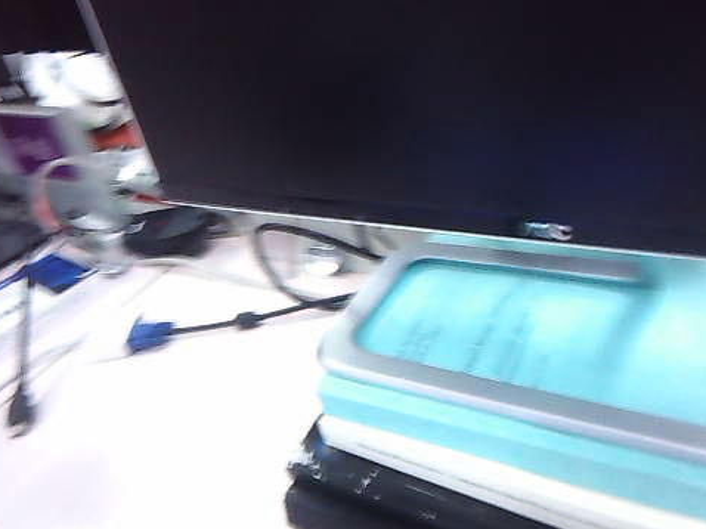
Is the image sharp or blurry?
Blurry, with overexposed areas

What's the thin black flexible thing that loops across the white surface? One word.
Cable

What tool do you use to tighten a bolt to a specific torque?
A torque wrench

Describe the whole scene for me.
A blurry view of a white desktop with a large dark screen-like panel across the top. A teal item with a grey rounded frame sits on a stack at the right, with something black at the bottom. Cables, some with blue ends, and assorted clutter are on the left.

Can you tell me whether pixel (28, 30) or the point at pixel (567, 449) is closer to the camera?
The point at pixel (567, 449) is nearer.

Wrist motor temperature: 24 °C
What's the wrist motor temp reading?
24 °C

